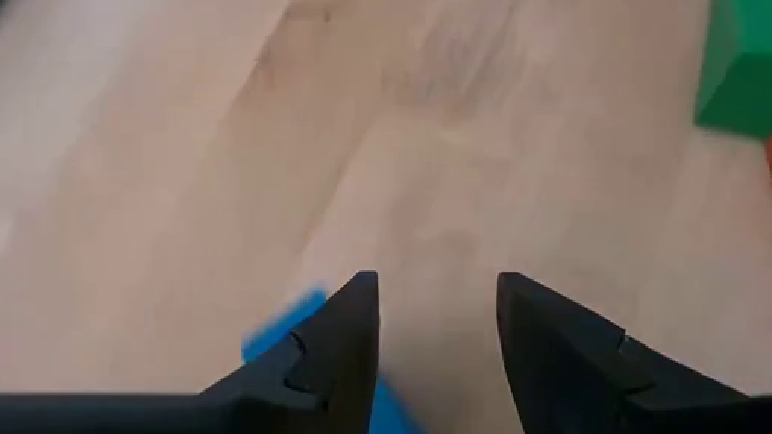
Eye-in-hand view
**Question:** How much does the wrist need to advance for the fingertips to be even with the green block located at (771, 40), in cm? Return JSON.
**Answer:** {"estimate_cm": 4.1}

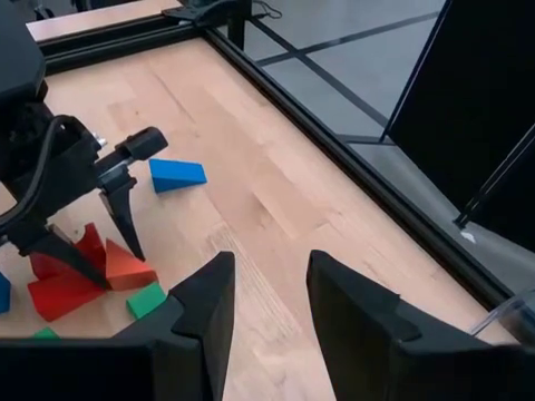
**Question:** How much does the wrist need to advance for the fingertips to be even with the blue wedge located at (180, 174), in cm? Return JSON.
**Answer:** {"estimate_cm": 29.3}

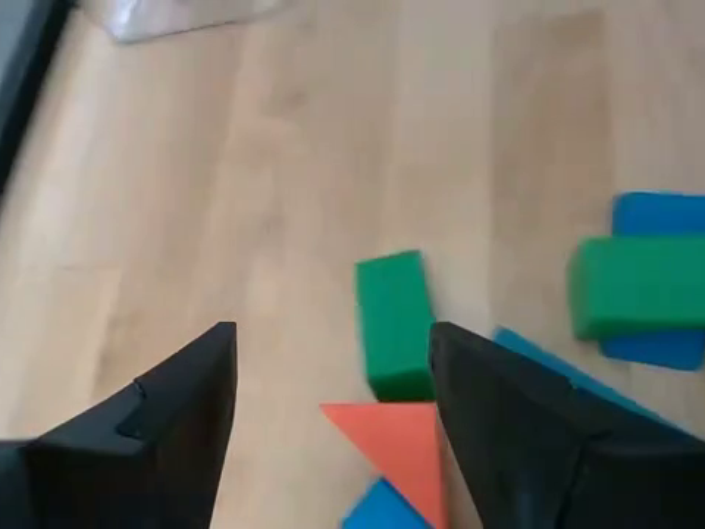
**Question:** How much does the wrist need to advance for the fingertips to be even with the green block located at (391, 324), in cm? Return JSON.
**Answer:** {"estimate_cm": 7.3}

